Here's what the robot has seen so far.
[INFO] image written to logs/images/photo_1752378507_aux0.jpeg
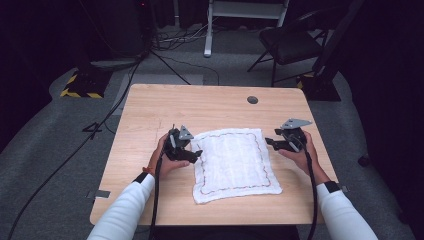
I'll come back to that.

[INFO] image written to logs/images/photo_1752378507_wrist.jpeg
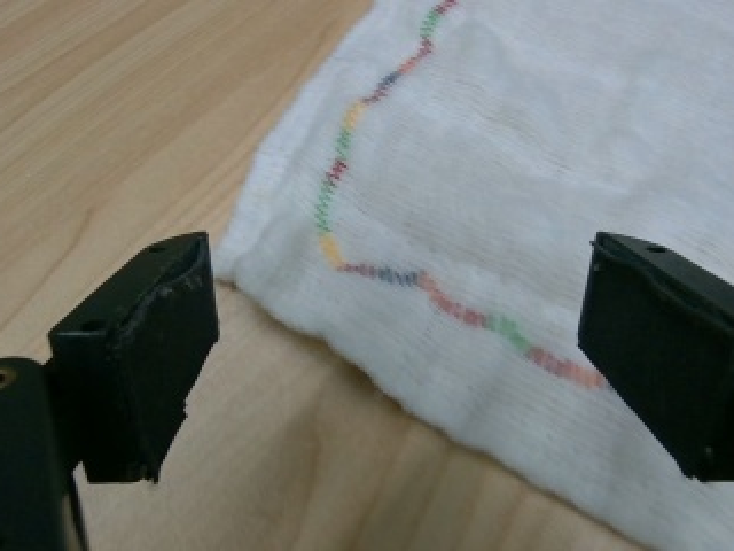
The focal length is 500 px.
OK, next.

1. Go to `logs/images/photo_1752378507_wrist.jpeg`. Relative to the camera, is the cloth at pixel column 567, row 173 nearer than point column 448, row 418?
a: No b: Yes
a: No
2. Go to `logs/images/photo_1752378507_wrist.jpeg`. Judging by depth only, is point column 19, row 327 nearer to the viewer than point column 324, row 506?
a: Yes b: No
b: No
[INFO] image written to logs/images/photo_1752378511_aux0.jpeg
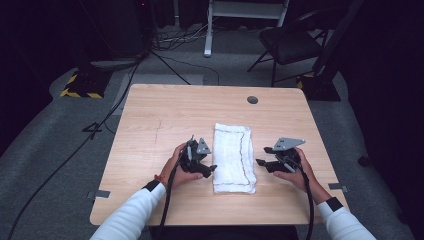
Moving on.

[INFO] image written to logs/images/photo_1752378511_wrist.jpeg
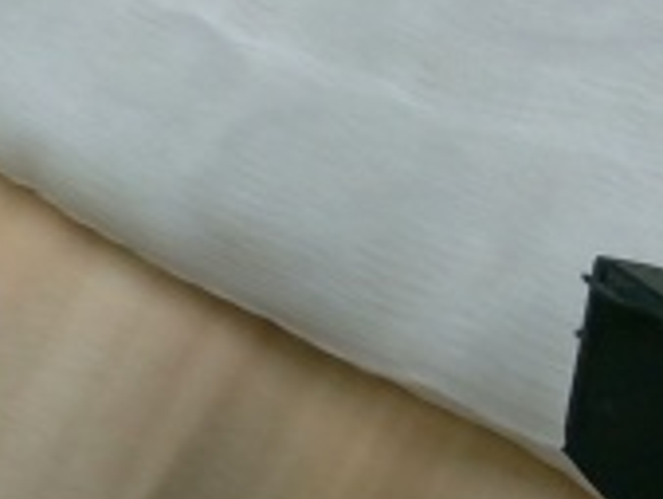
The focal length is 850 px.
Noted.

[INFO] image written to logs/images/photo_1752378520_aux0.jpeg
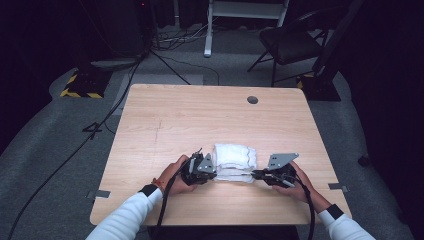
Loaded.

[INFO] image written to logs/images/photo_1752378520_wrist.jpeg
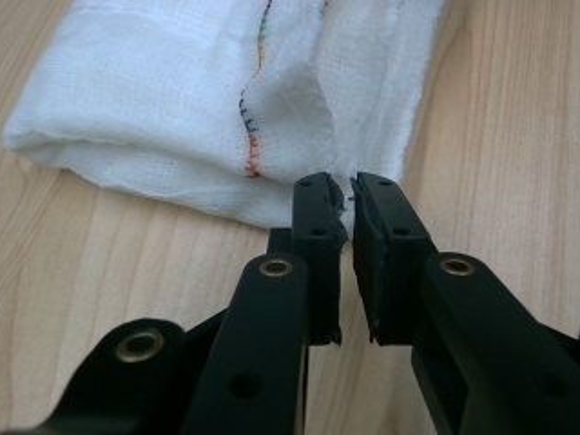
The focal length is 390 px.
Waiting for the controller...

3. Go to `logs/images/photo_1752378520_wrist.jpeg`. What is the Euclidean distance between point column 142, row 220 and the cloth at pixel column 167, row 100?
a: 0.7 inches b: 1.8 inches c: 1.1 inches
b: 1.8 inches
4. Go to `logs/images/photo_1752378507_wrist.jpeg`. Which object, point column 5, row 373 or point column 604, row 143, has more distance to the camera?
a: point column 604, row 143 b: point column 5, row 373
a: point column 604, row 143
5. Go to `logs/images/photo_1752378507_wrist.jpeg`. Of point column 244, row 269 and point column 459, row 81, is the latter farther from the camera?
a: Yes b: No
a: Yes
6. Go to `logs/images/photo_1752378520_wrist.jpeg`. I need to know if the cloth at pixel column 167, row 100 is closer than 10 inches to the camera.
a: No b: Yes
b: Yes
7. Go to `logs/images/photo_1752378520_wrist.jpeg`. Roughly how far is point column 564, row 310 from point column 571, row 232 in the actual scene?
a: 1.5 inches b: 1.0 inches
b: 1.0 inches
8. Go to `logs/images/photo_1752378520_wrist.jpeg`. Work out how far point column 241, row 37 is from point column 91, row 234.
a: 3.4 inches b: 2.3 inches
a: 3.4 inches
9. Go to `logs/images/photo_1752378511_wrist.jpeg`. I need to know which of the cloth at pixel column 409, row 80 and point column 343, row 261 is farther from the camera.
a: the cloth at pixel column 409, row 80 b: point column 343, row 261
a: the cloth at pixel column 409, row 80
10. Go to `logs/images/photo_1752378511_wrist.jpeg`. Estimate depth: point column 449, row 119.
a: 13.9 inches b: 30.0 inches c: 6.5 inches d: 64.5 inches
c: 6.5 inches
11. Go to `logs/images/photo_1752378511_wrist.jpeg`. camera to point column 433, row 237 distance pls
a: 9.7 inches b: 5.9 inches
b: 5.9 inches
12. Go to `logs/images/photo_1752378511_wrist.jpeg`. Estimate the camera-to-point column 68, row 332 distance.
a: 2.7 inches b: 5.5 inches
b: 5.5 inches
